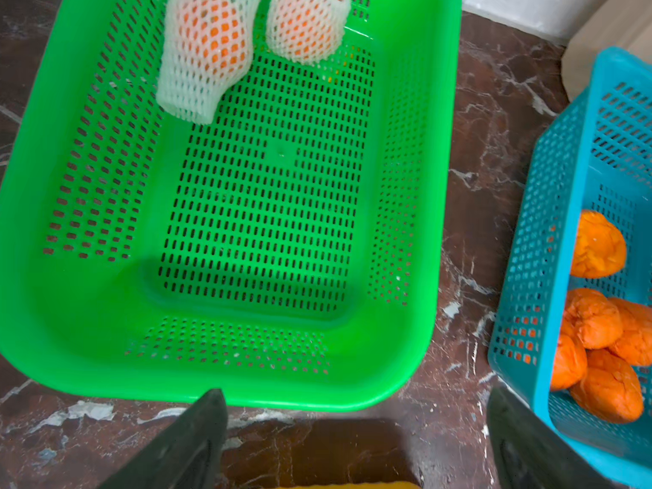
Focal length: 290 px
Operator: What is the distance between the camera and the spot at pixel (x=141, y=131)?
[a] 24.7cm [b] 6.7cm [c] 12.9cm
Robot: [a] 24.7cm
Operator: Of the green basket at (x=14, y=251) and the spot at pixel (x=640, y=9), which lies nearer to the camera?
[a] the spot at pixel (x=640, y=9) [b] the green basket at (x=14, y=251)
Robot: [b] the green basket at (x=14, y=251)
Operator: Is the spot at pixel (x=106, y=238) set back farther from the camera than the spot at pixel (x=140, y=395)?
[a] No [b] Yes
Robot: [b] Yes
